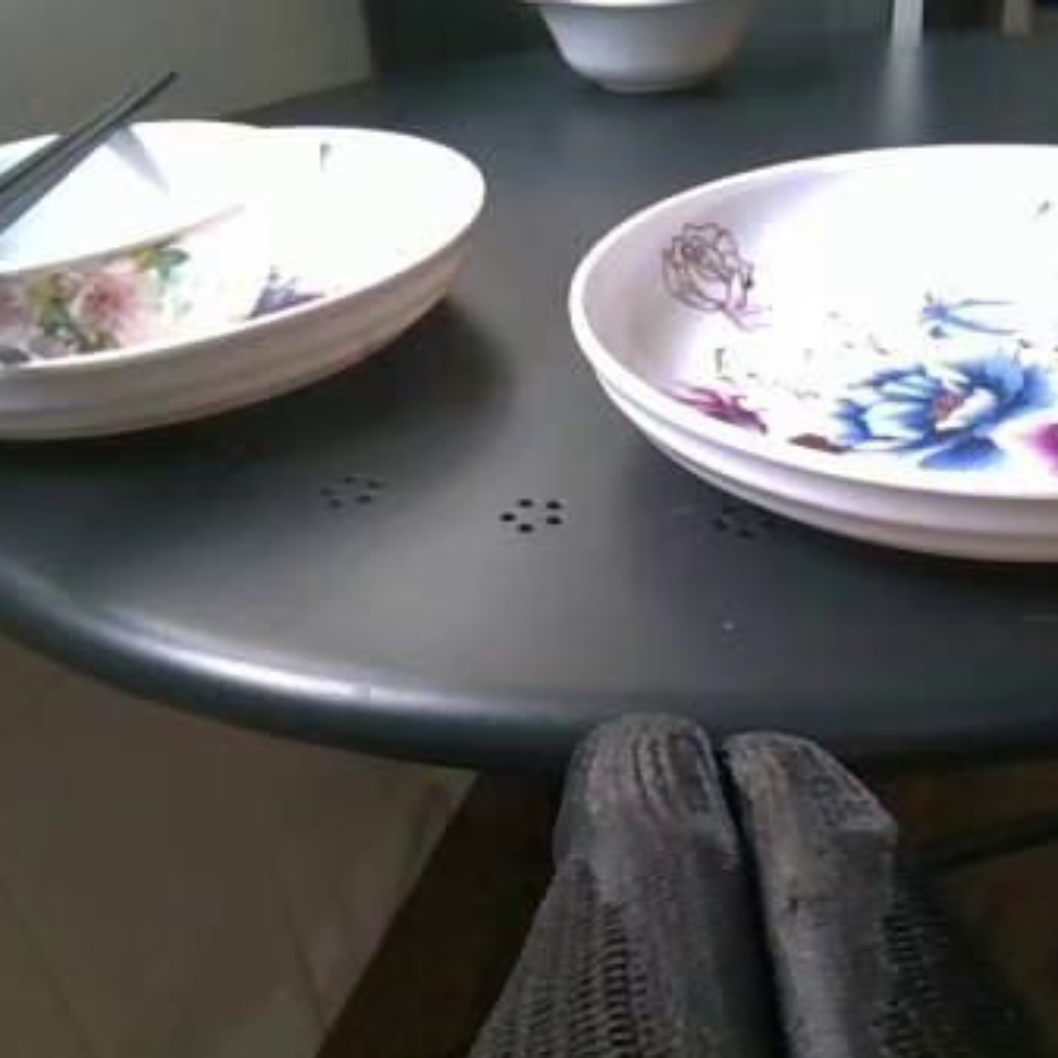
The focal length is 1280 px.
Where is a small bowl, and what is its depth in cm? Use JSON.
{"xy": [645, 20], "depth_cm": 65.9}
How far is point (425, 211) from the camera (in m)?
0.414
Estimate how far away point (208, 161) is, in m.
0.453
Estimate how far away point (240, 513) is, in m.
0.322
